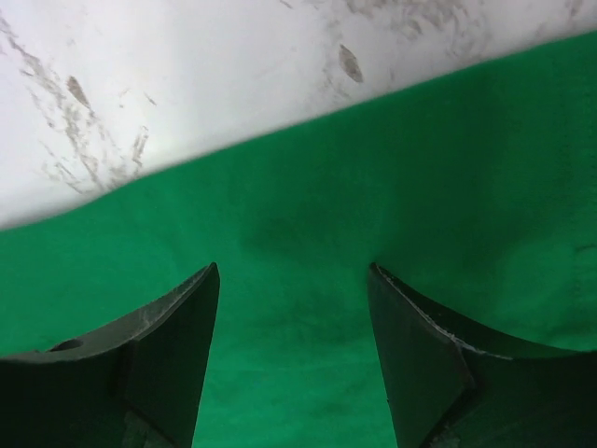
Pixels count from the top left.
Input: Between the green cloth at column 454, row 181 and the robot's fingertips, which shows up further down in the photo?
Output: The robot's fingertips.
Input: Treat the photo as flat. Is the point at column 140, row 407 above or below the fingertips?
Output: Below.
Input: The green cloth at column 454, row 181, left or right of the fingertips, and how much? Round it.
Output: 2 inches to the right.
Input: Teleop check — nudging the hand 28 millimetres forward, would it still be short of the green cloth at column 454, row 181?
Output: No.
